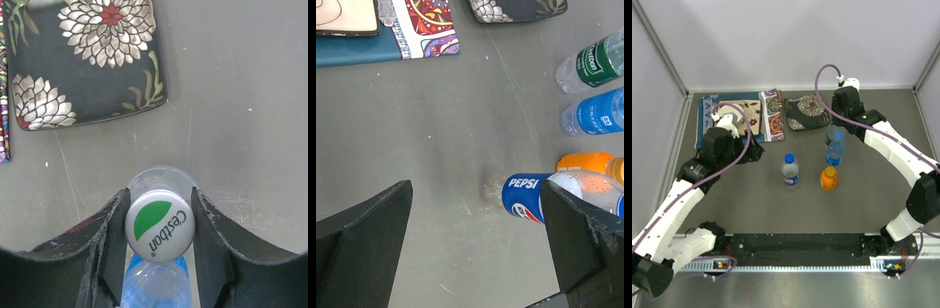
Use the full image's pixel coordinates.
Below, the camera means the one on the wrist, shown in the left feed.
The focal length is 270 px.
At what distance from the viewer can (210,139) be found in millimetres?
346

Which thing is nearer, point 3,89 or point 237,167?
point 237,167

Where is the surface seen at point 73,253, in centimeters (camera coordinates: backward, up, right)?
(-6.5, -2.4, -1.9)

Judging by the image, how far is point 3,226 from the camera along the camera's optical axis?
1.165ft

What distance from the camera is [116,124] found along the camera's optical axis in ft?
1.17

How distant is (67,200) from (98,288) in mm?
298

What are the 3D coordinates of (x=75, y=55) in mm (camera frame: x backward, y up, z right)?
(-360, 130, -104)

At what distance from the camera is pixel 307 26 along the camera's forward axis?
1.150 feet

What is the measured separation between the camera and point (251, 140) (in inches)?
13.45

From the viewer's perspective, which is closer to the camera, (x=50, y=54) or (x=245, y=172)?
(x=245, y=172)

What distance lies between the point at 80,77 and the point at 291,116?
282 millimetres

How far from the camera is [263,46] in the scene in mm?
352

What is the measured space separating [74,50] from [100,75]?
5.1 cm

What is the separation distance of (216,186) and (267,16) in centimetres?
24.2

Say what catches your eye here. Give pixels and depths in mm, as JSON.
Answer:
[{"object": "green leaf", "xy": [155, 220], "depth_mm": 117}]

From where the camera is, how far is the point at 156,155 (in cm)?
34.9

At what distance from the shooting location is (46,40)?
0.36m
